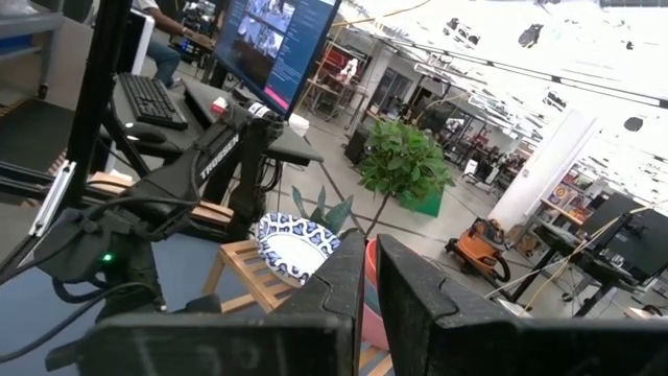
Which of the spot at x=467, y=148 and the spot at x=227, y=225 is the camera farther from? The spot at x=467, y=148
What's the depth to the spot at x=543, y=98? Approx. 14.1 feet
Check whether the spot at x=276, y=103 lies at a greater depth than the spot at x=160, y=119. Answer yes or no. Yes
distance from the spot at x=227, y=225 to the spot at x=160, y=119? Approx. 1.3 feet
I'd like the distance from the camera to the spot at x=137, y=112. Approx. 3.1 feet
Report the depth value at the spot at x=555, y=103. Approx. 13.9 feet
